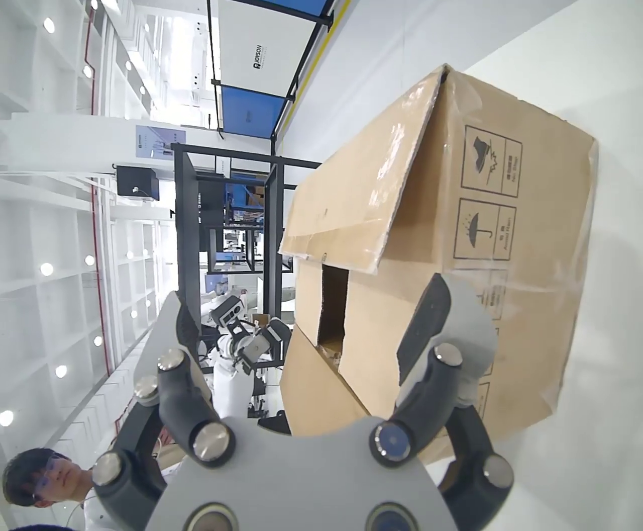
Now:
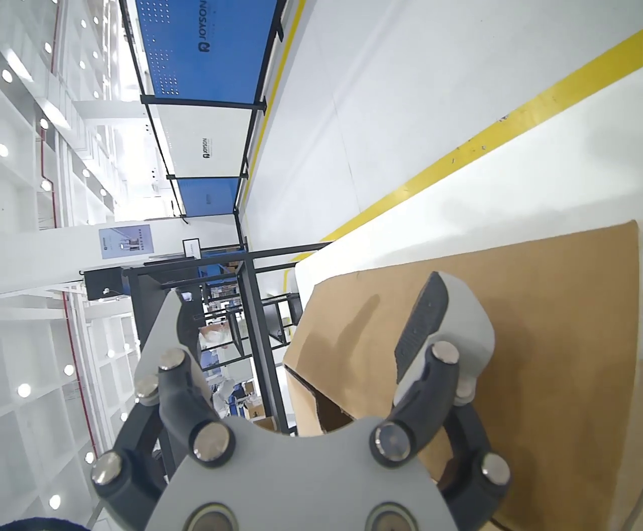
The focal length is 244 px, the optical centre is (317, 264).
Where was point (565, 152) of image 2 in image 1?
[516, 55]
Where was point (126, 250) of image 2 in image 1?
[159, 152]
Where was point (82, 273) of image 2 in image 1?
[115, 167]
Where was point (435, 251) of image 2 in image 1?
hidden
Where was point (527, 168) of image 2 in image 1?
[494, 67]
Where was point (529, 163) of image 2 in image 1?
[496, 64]
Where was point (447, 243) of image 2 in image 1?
hidden
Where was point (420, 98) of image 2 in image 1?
[483, 45]
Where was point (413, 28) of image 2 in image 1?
out of view
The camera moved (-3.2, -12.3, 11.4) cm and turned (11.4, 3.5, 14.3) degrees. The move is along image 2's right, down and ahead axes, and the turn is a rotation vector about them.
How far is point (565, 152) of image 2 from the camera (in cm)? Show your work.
Match in image 1: (516, 55)
Lens distortion: too large to triangulate
Depth by eye ~ 14.0 cm
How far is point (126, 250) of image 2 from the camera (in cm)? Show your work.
Match in image 1: (159, 152)
Lens distortion: too large to triangulate
Depth by eye ~ 319.2 cm
